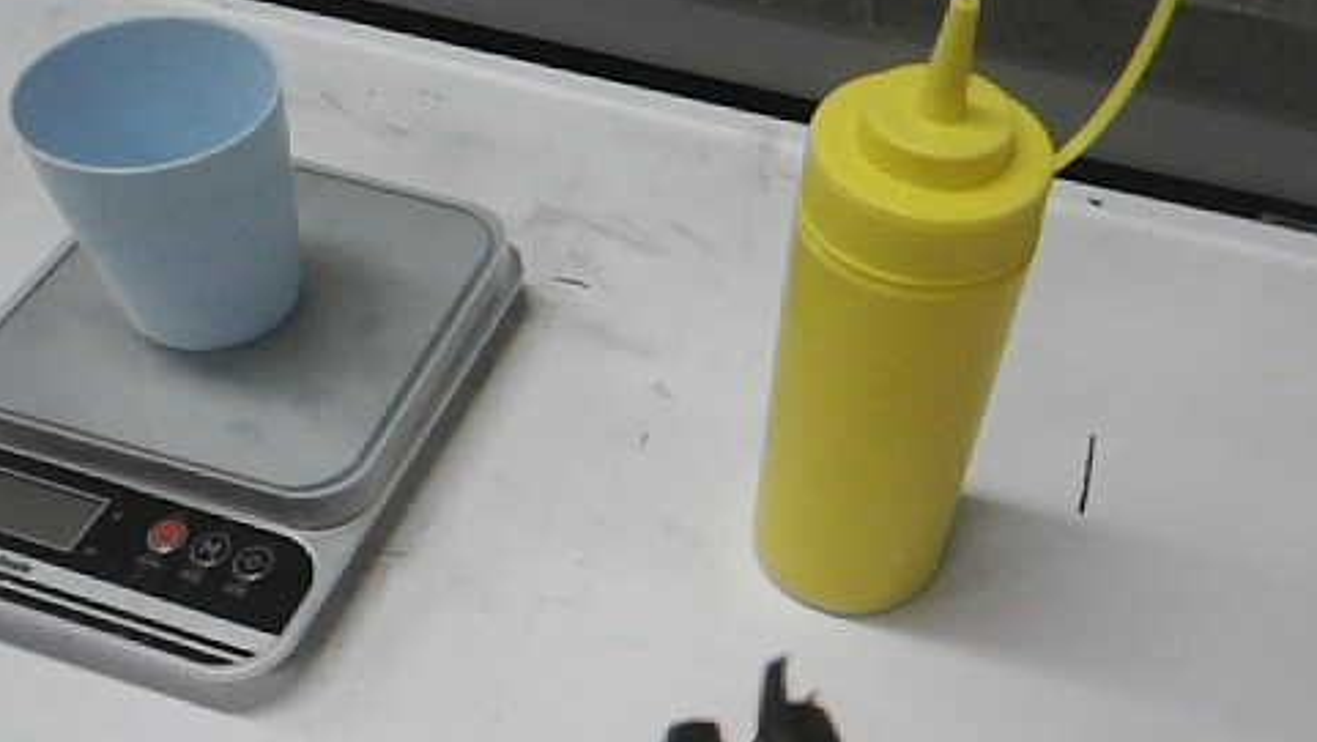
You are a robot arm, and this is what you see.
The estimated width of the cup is 0.069 meters.
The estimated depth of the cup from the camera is 0.374 meters.
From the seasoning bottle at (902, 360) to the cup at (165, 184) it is 0.208 meters.
